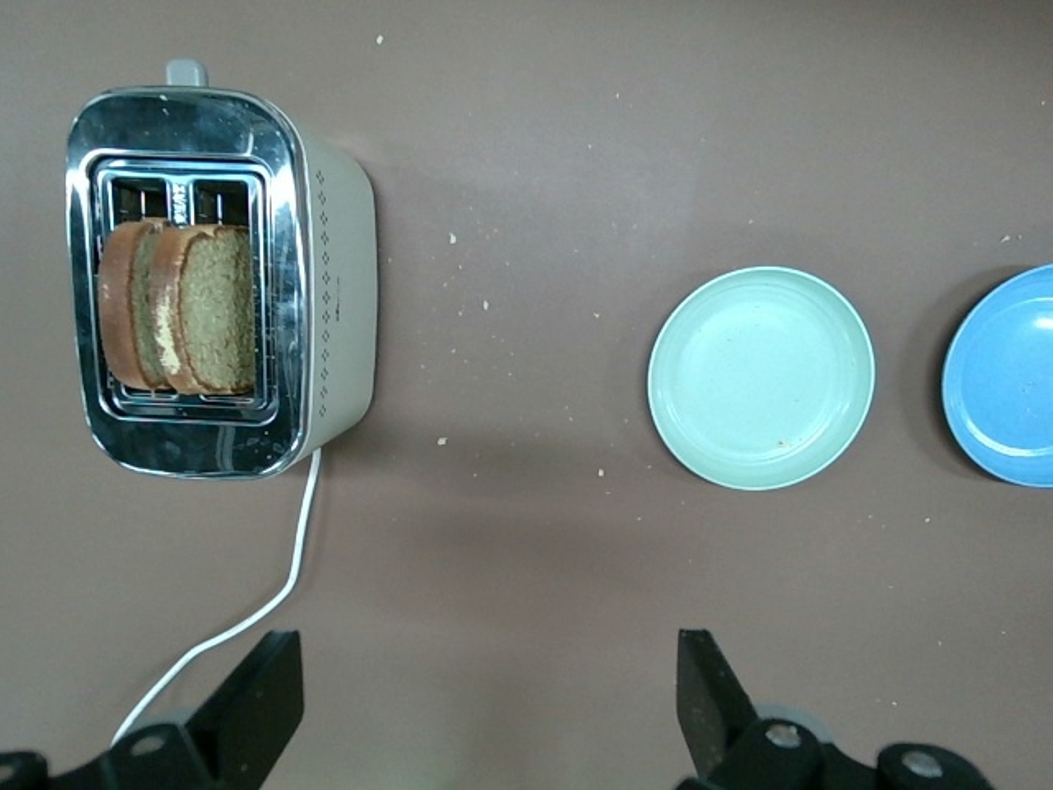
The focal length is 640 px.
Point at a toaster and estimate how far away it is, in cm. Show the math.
Position in the image: (185, 152)
Opposite edges: (221, 89), (221, 478)
Apparent size = 478 - 89 = 389 px
True size ≈ 24.3 cm
Distance from the camera = focal length × true size / apparent size = 640 × 24.3 / 389 = 40.0 cm
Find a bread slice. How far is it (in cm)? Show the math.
Position in the image: (125, 325)
Opposite edges: (132, 223), (132, 385)
Apparent size = 385 - 223 = 162 px
True size ≈ 9.8 cm
Distance from the camera = focal length × true size / apparent size = 640 × 9.8 / 162 = 38.7 cm
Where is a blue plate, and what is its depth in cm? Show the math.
Position in the image: (999, 354)
Opposite edges: (997, 287), (997, 476)
Apparent size = 476 - 287 = 189 px
True size ≈ 16.8 cm
Distance from the camera = focal length × true size / apparent size = 640 × 16.8 / 189 = 56.9 cm
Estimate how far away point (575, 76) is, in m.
0.539
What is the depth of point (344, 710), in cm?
64.7
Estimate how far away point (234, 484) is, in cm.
60.9
